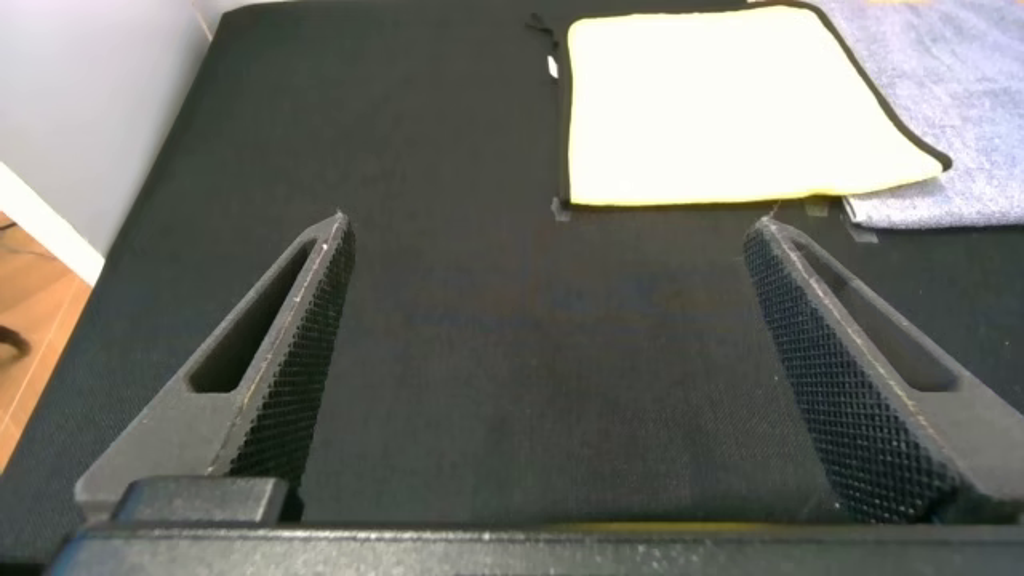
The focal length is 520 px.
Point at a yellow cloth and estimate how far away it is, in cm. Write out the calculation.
Location: (730, 114)
Opposite edges: (571, 115), (875, 96)
Size in the image = √((875 - 571)² + (115 - 96)²) = 305 px
True size ≈ 29.7 cm
Distance from the camera = focal length · true size / size in the image = 520 · 29.7 / 305 = 50.6 cm
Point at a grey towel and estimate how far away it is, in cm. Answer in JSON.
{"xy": [936, 48], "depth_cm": 56.3}
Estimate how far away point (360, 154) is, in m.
0.468
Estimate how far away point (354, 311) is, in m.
0.365
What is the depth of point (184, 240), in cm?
40.4
